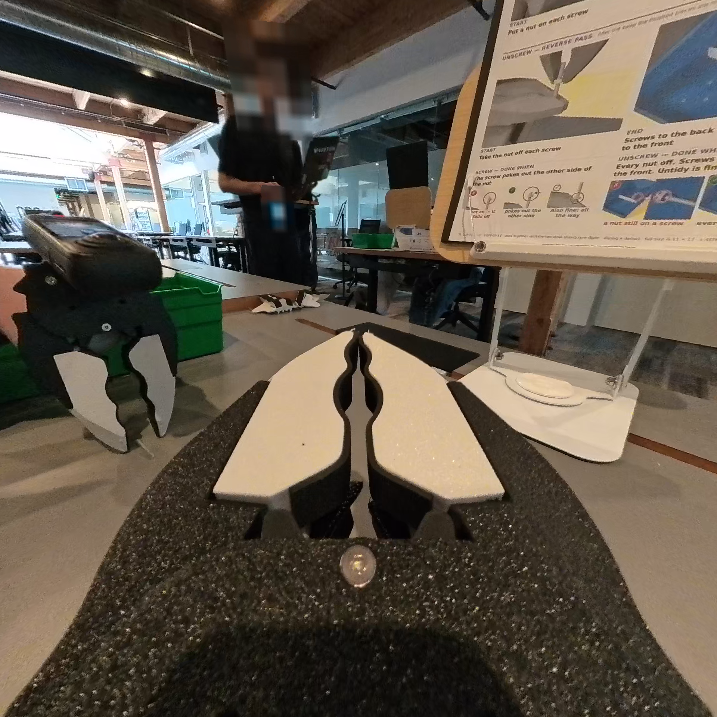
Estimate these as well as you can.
- I want to know how far the instruction board at pixel [601, 128] is from the camera. Round it.
- 29 cm.
- What's the distance from my viewpoint to the counter at pixel [640, 524]? Round it.
- 20 cm.
- Along the optical axis, what's the offset from the small screw at pixel [144, 446] to the green plastic bin at pixel [190, 314]? Round it.
- 15 cm.
- Please tell me the depth of the spot at [600, 443] as seen from the camera. Round it.
- 28 cm.
- which is deeper the spot at [683, 345] or the spot at [580, 458]
- The spot at [683, 345].
- How far into the scene is the white-based stand at pixel [562, 419], counting from the camera? Round it.
- 31 cm.
